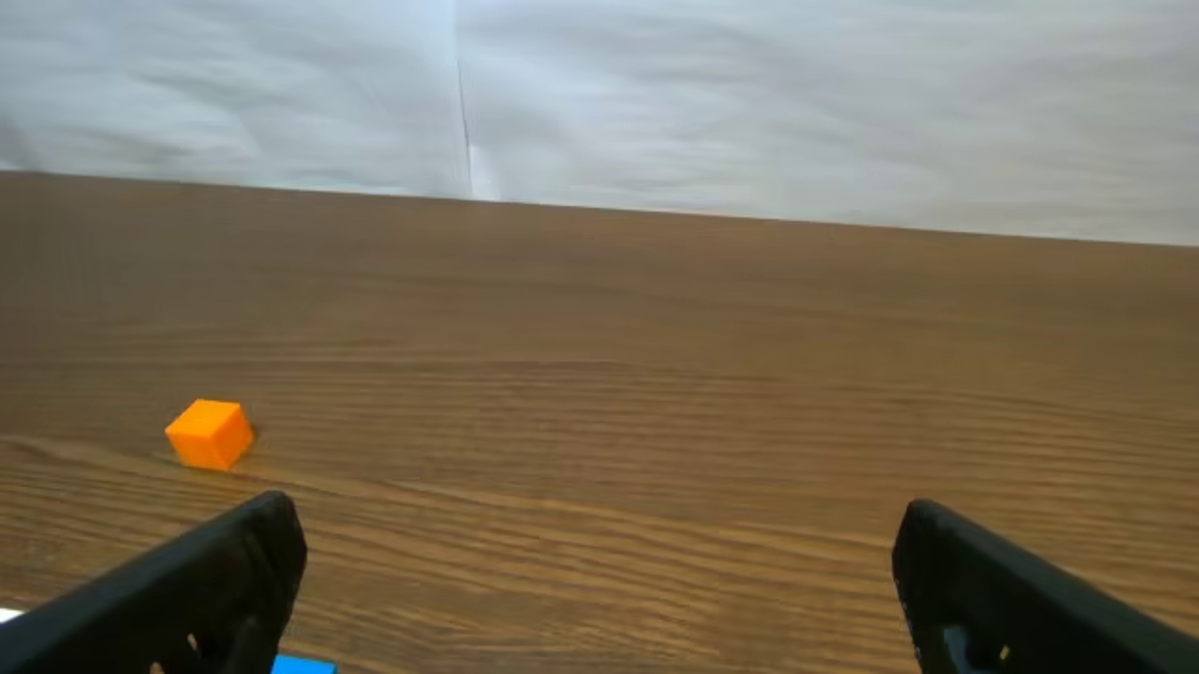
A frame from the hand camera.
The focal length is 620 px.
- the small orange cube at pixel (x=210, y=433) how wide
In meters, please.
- Approximately 0.040 meters.
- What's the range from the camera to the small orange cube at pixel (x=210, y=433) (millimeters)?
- I'd estimate 319 millimeters.
